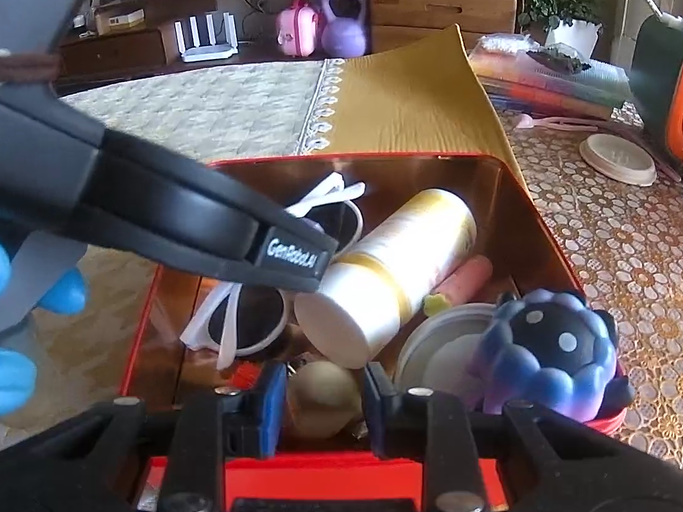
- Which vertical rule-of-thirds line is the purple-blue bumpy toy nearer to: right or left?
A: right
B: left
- A
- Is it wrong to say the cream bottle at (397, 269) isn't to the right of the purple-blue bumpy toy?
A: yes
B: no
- B
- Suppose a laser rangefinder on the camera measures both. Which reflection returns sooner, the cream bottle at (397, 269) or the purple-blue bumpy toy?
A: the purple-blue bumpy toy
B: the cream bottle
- A
